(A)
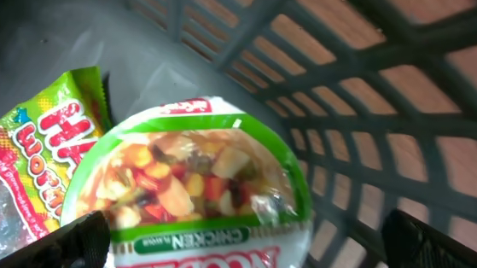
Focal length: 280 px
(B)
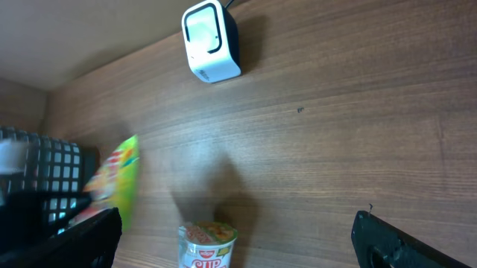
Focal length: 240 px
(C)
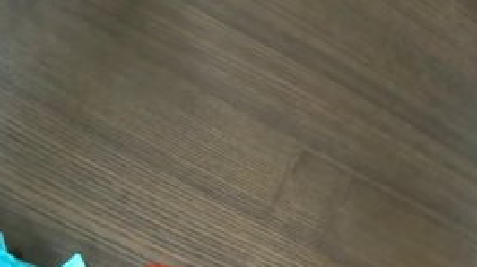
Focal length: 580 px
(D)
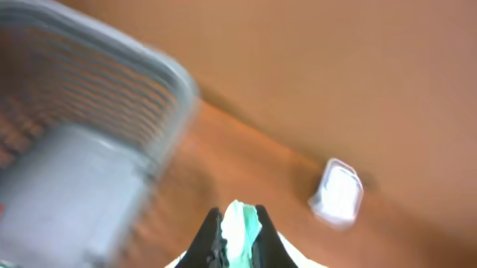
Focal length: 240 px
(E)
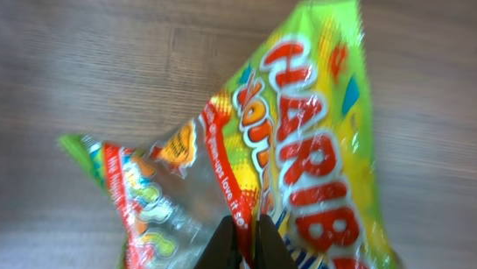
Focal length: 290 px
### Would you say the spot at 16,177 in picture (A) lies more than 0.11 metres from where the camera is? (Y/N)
Y

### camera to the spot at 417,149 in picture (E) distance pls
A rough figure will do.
0.29 metres.

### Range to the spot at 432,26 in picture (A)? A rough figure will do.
Looks like 0.06 metres.

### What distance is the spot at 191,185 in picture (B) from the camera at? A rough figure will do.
That's 0.47 metres.

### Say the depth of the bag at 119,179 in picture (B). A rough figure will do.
Somewhere near 0.34 metres.

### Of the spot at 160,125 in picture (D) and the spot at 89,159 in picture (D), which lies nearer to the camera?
The spot at 160,125 in picture (D) is closer.

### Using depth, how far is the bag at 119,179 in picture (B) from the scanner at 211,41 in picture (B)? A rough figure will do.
I'd say 0.27 metres.

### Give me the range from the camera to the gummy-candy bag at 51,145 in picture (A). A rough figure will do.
0.16 metres, roughly.

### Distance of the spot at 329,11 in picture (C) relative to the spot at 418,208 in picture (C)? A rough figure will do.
About 0.13 metres, straight-line.

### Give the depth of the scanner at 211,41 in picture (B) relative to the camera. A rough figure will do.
Roughly 0.42 metres.

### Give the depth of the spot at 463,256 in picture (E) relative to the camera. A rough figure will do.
It's 0.32 metres away.

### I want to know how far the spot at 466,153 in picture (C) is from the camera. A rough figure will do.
It's roughly 0.38 metres from the lens.

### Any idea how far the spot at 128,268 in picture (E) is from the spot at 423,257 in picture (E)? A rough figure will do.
Around 0.31 metres, point to point.

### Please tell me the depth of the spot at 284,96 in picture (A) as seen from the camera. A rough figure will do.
About 0.16 metres from the camera.

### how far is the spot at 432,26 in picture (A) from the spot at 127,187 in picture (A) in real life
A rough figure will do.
Roughly 0.10 metres.

